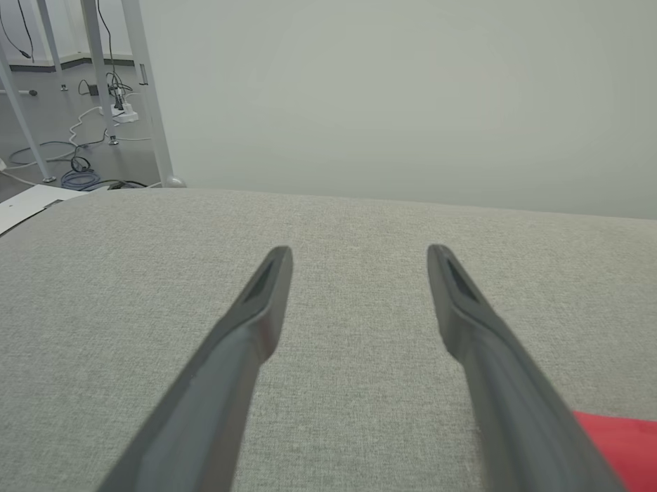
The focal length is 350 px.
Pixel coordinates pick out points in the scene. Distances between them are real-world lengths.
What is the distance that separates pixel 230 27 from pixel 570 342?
60.4cm

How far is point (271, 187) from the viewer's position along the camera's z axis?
699mm

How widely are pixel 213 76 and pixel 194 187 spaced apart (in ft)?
0.763

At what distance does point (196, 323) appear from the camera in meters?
0.260

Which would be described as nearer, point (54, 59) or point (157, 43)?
point (157, 43)

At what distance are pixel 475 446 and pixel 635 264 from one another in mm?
297

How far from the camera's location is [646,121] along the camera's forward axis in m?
0.551

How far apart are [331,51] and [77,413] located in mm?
548

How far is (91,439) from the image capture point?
0.196m

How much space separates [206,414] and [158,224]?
1.138ft

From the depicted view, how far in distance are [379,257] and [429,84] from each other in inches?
14.90

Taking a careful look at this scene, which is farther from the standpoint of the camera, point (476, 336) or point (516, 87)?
point (516, 87)

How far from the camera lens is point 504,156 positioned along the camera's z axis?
61.4 centimetres

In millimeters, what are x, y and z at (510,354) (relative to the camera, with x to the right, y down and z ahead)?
(36, 22, 67)

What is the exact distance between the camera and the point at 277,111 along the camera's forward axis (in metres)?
0.603

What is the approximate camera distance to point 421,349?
0.806 ft

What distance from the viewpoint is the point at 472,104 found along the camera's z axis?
1.846 ft

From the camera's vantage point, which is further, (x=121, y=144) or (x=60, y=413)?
(x=121, y=144)

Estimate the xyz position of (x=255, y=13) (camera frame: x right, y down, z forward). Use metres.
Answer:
(-0.112, -0.358, 0.511)

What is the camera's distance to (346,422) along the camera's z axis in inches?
8.10

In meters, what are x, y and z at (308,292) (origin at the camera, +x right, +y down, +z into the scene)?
(-0.016, 0.038, 0.286)

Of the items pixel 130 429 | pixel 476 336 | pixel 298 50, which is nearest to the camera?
pixel 476 336

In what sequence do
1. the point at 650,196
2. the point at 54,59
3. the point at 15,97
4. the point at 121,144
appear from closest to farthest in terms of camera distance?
the point at 650,196 < the point at 15,97 < the point at 121,144 < the point at 54,59
